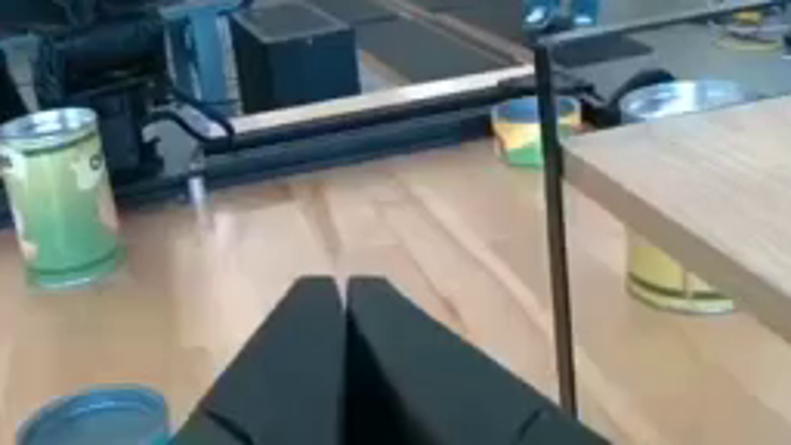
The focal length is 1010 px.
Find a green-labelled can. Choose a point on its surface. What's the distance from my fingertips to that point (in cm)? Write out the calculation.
Where the fingertips would meet: at (359, 330), depth ≈ 10.9 cm
Green-labelled can: at (54, 174), depth ≈ 62.0 cm
Ahead = object depth - fingertip depth = 62.0 - 10.9 = 51.1 cm
Right of the fingertips ≈ -13.9 cm
Down from the fingertips ≈ -0.9 cm
Distance = √(ahead² + right² + down²) = √(51.1² + (-13.9)² + (-0.9)²) = 53.0 cm
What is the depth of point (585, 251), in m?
0.568
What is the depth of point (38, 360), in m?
0.550
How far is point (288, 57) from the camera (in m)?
2.697
